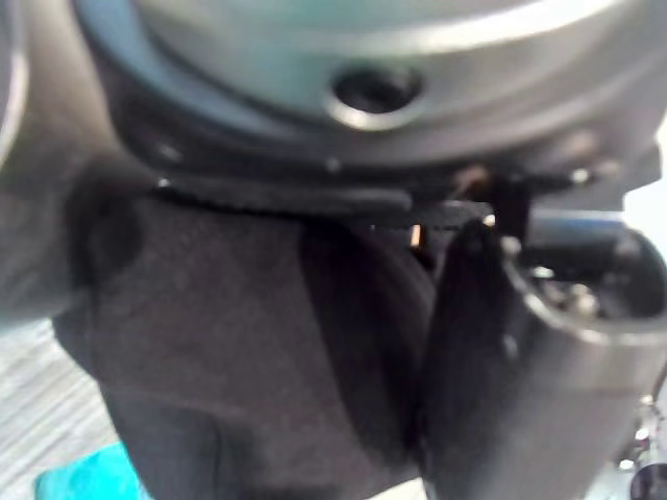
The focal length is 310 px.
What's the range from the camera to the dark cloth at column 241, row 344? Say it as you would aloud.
seven centimetres
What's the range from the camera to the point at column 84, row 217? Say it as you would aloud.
seven centimetres
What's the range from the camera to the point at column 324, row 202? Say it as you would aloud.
seven centimetres
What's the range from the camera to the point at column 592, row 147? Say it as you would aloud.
five centimetres
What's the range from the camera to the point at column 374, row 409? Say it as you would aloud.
eight centimetres
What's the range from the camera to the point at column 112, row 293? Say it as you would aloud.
seven centimetres
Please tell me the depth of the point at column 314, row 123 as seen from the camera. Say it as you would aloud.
five centimetres
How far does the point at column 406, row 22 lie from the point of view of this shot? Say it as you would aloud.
four centimetres
